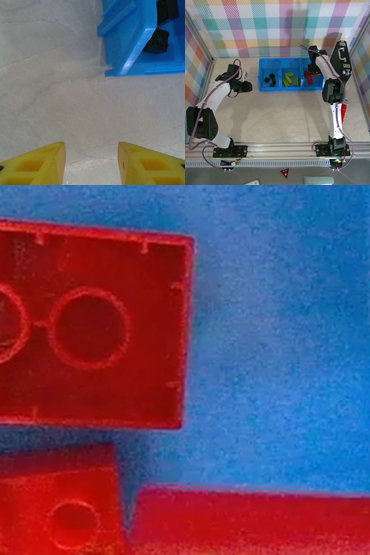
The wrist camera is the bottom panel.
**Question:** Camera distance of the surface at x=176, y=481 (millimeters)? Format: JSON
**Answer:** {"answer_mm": 148}

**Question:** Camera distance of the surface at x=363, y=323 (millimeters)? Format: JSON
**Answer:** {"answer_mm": 147}

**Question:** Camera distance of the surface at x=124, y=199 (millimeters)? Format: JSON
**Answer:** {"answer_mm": 141}

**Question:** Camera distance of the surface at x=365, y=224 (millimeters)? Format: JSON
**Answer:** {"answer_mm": 144}

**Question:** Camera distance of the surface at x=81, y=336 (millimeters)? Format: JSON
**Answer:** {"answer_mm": 128}

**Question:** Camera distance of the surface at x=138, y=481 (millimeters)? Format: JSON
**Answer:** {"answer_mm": 148}

